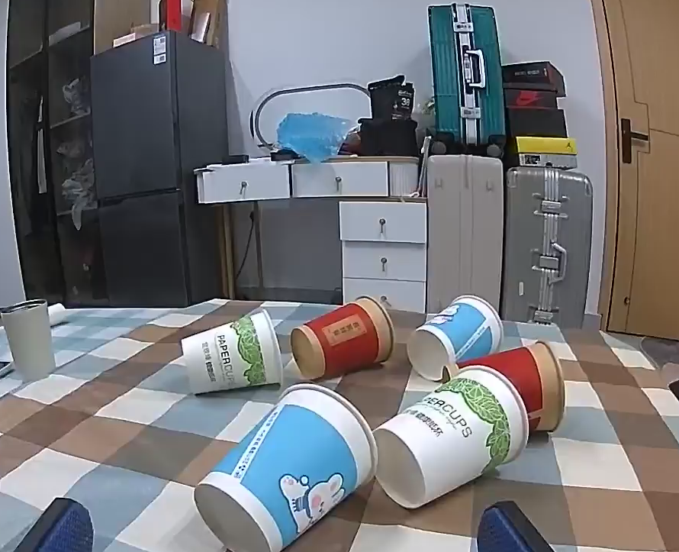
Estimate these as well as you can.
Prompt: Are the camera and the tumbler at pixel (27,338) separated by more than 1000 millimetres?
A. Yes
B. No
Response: B.

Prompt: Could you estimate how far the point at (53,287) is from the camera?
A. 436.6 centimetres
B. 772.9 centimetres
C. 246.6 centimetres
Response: C.

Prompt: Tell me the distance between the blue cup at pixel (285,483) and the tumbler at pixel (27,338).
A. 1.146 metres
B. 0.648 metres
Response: B.

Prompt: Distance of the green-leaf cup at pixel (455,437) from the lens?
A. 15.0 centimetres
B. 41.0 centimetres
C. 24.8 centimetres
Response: C.

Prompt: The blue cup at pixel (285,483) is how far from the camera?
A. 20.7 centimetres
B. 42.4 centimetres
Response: A.

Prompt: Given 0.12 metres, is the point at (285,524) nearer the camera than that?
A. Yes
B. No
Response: B.

